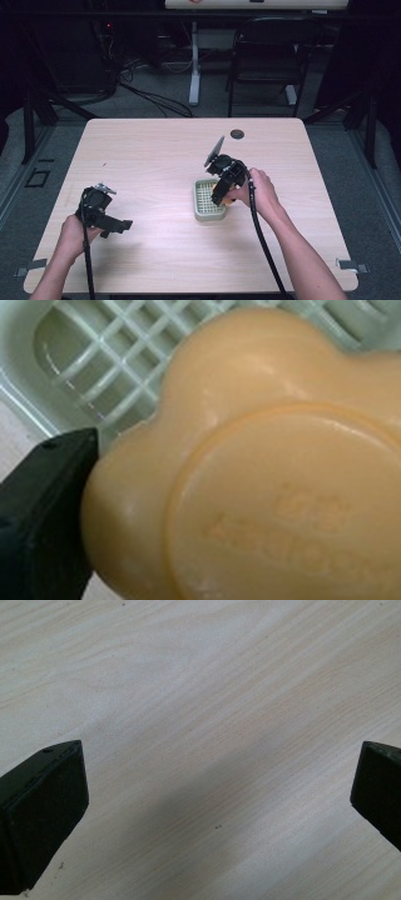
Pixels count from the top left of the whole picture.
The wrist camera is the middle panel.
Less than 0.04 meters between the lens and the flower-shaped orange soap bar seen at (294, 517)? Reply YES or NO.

NO

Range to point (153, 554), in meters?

approximately 0.077 meters

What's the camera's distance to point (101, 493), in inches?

approximately 3.2 inches

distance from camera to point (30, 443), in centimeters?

approximately 17.6 centimeters

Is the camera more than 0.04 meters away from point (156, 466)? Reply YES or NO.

YES

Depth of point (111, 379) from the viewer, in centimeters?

approximately 15.4 centimeters

